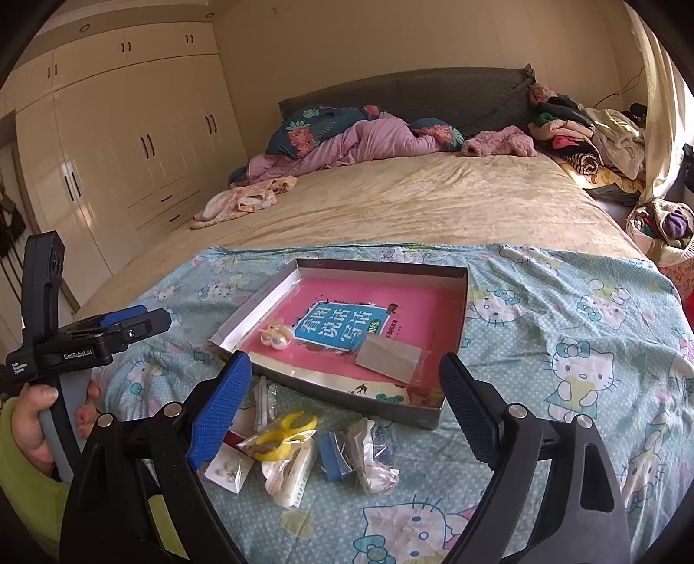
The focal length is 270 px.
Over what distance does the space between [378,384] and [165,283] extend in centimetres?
64.1

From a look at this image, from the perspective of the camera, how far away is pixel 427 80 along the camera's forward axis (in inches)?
56.60

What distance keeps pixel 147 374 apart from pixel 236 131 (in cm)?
295.6

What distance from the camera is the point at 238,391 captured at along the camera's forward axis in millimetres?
102

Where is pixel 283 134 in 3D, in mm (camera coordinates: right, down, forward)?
(-342, -847, 1299)

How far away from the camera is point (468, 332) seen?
0.974ft

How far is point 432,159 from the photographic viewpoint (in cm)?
116.7

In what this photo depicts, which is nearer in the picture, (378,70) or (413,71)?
(413,71)

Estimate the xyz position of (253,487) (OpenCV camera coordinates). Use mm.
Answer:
(-90, 198, 193)

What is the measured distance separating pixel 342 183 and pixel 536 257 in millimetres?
865

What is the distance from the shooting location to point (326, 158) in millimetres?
1439

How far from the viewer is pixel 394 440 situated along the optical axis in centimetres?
21.8

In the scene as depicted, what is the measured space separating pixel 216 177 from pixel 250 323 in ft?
8.477

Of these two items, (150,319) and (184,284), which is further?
(184,284)

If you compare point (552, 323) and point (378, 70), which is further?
point (378, 70)

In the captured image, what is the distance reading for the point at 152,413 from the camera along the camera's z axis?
27.1 cm

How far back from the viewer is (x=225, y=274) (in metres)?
0.576
